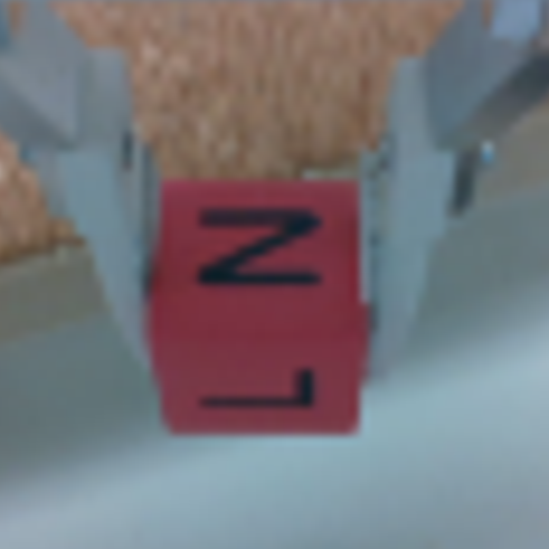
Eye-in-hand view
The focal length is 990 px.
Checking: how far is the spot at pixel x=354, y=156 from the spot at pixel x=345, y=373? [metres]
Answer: It comes to 0.073 m.
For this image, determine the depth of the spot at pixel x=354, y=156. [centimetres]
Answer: Roughly 23.4 cm.
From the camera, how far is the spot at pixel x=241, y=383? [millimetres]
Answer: Approximately 182 mm.
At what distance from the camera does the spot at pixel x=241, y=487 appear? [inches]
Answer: Estimated at 12.2 in.
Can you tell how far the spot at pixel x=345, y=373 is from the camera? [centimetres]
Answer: The camera is 17.7 cm from the spot at pixel x=345, y=373.
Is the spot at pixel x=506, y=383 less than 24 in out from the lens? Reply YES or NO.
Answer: YES
